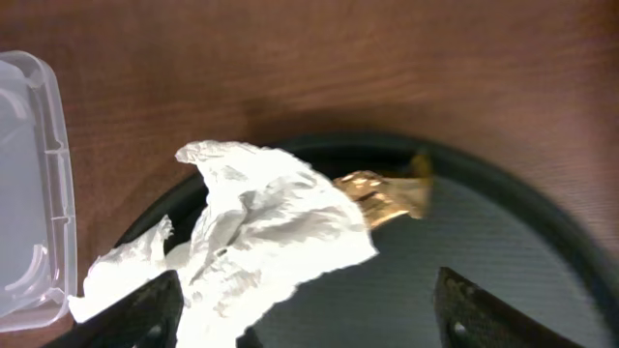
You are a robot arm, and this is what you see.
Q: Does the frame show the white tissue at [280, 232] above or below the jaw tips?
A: Above.
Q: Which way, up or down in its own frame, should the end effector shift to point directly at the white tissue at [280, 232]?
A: Down.
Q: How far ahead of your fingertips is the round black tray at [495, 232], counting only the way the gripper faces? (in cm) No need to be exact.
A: 9 centimetres.
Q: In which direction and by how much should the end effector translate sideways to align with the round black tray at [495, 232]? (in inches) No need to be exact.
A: 5 inches right.
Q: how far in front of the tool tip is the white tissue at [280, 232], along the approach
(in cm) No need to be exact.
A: 7 centimetres.
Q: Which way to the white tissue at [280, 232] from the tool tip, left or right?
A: Left.
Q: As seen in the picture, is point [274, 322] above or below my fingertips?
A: Below.
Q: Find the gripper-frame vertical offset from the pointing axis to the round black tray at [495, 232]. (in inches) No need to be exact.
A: 2 inches down.
